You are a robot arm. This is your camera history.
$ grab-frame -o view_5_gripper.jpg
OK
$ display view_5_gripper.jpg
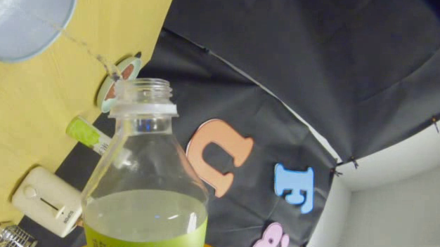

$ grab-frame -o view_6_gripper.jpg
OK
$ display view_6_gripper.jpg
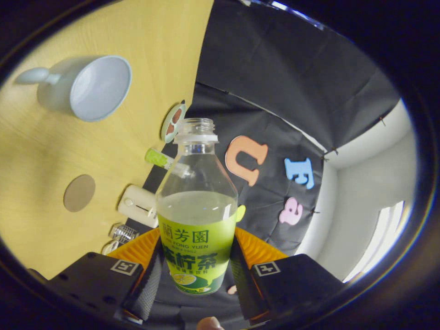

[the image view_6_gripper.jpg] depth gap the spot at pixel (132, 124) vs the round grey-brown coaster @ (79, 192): 157 mm
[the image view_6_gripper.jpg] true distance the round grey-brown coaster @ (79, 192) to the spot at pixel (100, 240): 394 mm
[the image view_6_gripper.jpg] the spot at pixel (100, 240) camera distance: 395 mm
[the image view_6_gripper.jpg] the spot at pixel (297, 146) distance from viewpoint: 1121 mm
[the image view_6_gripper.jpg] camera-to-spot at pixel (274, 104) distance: 932 mm
